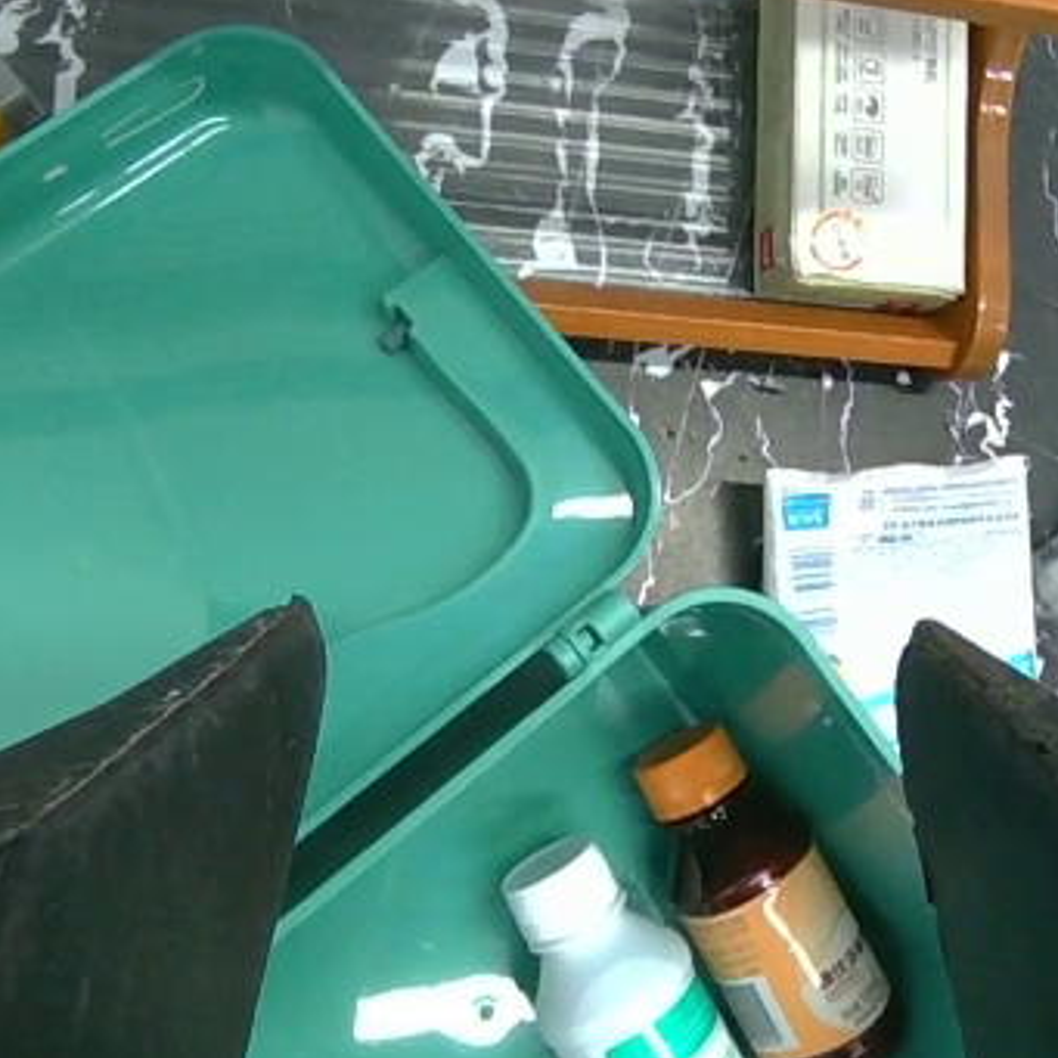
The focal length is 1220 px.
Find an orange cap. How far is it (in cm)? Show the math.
Location: (690, 767)
Edge pixels: (644, 797), (733, 746)
Apparent span = sqrt((733 - 644)**2 + (797 - 746)**2) = 103 px
Physical span ~ 2.8 cm
Depth = focal length * physical span / apparent span = 1220 * 2.8 / 103 = 33.2 cm
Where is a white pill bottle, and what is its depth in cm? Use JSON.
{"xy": [634, 1031], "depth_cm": 31.1}
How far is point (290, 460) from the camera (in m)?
0.268
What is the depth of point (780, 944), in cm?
32.2
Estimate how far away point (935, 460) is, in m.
0.396
